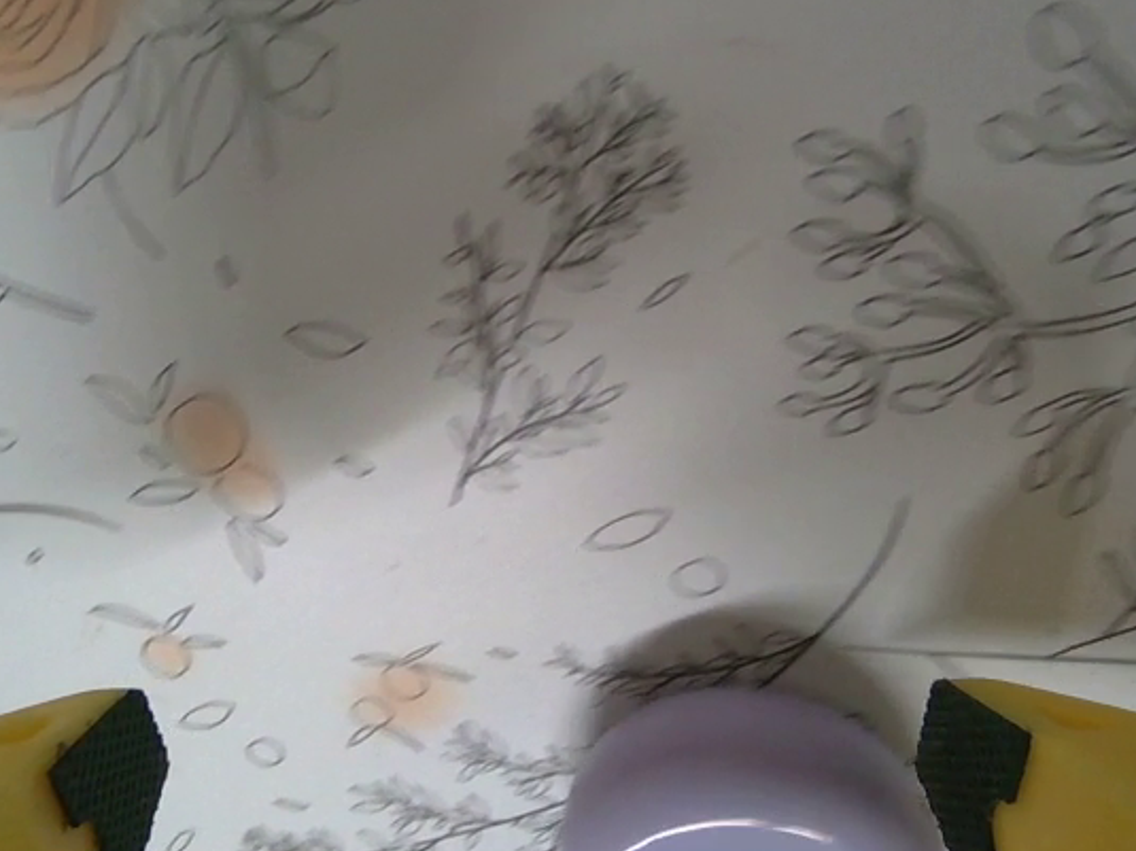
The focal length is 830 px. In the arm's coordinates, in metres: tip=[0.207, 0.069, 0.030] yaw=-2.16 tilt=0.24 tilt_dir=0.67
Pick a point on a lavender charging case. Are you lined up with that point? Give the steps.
Lavender charging case: pixel (750, 832)
Going straight down, the gripper lands at: (575, 613)
Gap right in the image ≈ 0.024 m
Gap up in the image ≈ -0.019 m
Image right, in the arm's axes = (cos(yaw), sin(yaw)) = (cos(-2.16), sin(-2.16)) = (-0.556, -0.831)
Image up, in the arm's axes = (-sin(yaw), cos(yaw)) = (0.831, -0.556)
Move = gap right × image right + gap up × image up = 0.024 × (-0.556, -0.831) + (-0.019) × (0.831, -0.556) = (-0.029, -0.009) m
Target = tip + move = (0.207, 0.069) + (-0.029, -0.009) = (0.178, 0.060) m
Length of the move = √((-0.029)² + (-0.009)²) = 0.030 m
Lined up (within 0.02 m)? 0.030 ≥ 0.02, so no
